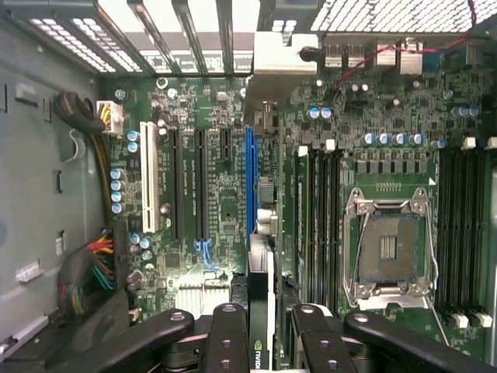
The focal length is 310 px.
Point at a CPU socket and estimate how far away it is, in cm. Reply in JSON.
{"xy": [386, 249], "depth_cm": 25.9}
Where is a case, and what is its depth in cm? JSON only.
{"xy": [47, 155], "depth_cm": 18.1}
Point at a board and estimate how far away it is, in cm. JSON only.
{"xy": [217, 210], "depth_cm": 25.4}
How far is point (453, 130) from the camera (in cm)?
25.6
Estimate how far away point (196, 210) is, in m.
0.25
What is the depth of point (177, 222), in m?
0.25
